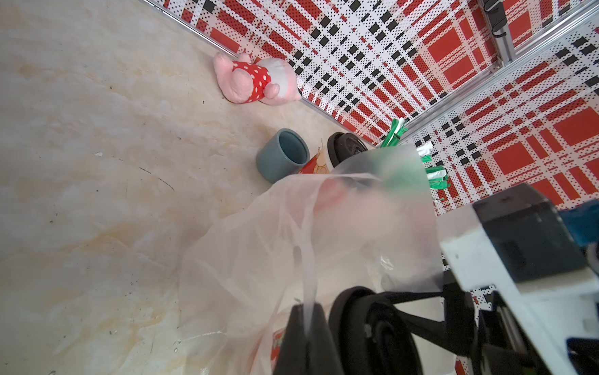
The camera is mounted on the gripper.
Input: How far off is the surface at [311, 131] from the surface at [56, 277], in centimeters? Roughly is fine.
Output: 53
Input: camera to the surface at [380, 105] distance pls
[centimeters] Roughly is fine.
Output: 79
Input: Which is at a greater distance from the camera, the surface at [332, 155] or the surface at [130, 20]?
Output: surface at [130, 20]
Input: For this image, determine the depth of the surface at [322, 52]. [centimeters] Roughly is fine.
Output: 62
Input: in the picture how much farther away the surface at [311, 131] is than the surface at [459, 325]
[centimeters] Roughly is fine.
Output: 45
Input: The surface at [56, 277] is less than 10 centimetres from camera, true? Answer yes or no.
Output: No
